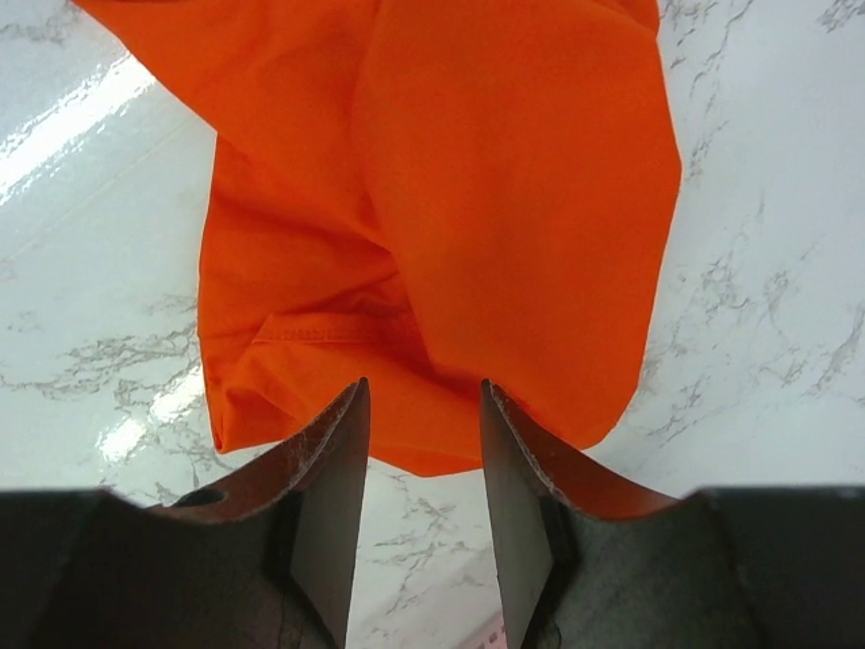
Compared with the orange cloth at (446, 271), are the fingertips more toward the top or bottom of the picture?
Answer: Bottom
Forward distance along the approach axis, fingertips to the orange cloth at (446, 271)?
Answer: 8.4 cm
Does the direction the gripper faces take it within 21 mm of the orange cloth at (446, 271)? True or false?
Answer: False
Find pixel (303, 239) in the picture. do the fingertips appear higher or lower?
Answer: Lower
